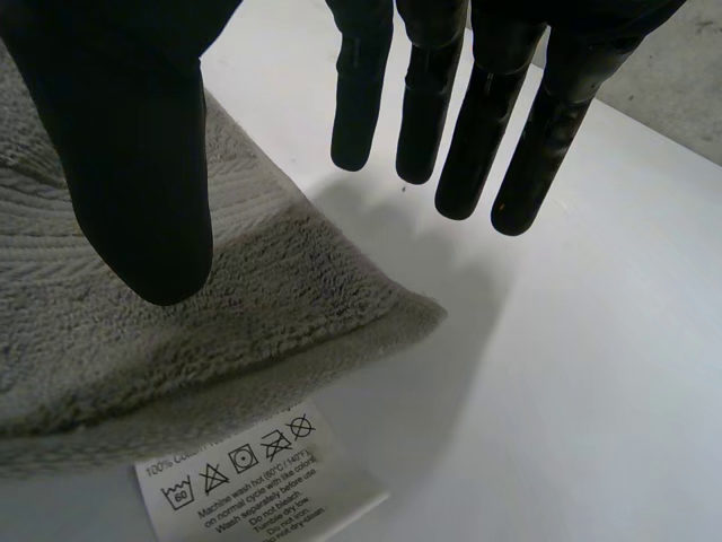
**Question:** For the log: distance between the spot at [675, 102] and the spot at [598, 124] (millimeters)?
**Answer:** around 136mm

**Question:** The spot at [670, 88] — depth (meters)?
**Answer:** around 0.497m

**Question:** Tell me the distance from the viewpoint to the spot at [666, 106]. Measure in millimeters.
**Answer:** around 506mm

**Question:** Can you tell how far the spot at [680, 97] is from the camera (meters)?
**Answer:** around 0.497m

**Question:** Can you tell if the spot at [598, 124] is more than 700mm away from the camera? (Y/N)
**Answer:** N

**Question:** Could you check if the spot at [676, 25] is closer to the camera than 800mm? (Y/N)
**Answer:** Y

